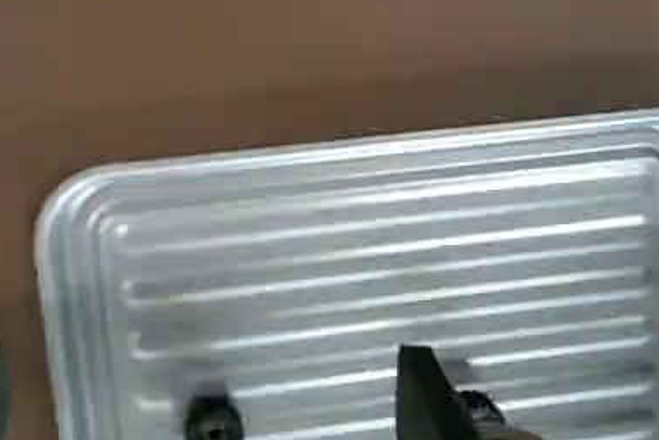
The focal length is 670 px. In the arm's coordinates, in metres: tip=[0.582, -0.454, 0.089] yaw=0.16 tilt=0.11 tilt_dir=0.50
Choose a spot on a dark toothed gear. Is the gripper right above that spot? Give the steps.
Dark toothed gear: at (213, 430)
Going straight down, the gripper lands at: (197, 254)
Gap right in the image ≈ 0.005 m
Gap up in the image ≈ -0.067 m
Image right, in the arm's axes = (cos(yaw), sin(yaw)) = (cos(0.16), sin(0.16)) = (0.987, 0.159)
Image up, in the arm's axes = (-sin(yaw), cos(yaw)) = (-0.159, 0.987)
Move = gap right × image right + gap up × image up = 0.005 × (0.987, 0.159) + (-0.067) × (-0.159, 0.987) = (0.016, -0.065) m
New position = tip + move = (0.582, -0.454) + (0.016, -0.065) = (0.598, -0.519) m
Length of the move = √(0.016² + (-0.065)²) = 0.067 m
Lined up (within 0.02 m)? 0.067 ≥ 0.02, so no
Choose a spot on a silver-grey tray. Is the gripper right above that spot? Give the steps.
Silver-grey tray: at (561, 252)
Going straight down, the gripper lands at: (197, 254)
Gap right in the image ≈ 0.140 m
Gap up in the image ≈ -0.003 m
Image right, in the arm's axes = (cos(yaw), sin(yaw)) = (cos(0.16), sin(0.16)) = (0.987, 0.159)
Image up, in the arm's axes = (-sin(yaw), cos(yaw)) = (-0.159, 0.987)
Move = gap right × image right + gap up × image up = 0.140 × (0.987, 0.159) + (-0.003) × (-0.159, 0.987) = (0.139, 0.019) m
New position = tip + move = (0.582, -0.454) + (0.139, 0.019) = (0.721, -0.435) m
Length of the move = √(0.139² + 0.019²) = 0.140 m
Lined up (within 0.02 m)? 0.140 ≥ 0.02, so no
